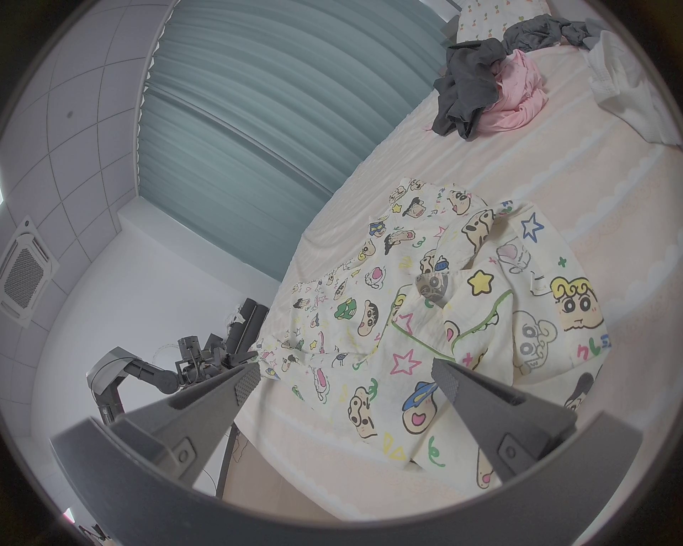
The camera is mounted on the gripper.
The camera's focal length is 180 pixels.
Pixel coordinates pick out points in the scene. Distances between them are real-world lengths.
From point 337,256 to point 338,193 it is 78.2 cm.
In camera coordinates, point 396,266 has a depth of 25.0 cm.
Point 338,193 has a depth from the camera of 115.1 cm.
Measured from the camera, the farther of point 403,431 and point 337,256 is point 337,256.
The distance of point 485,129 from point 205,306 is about 273.3 cm.
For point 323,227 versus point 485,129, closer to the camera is point 485,129.
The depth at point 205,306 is 197.9 cm.
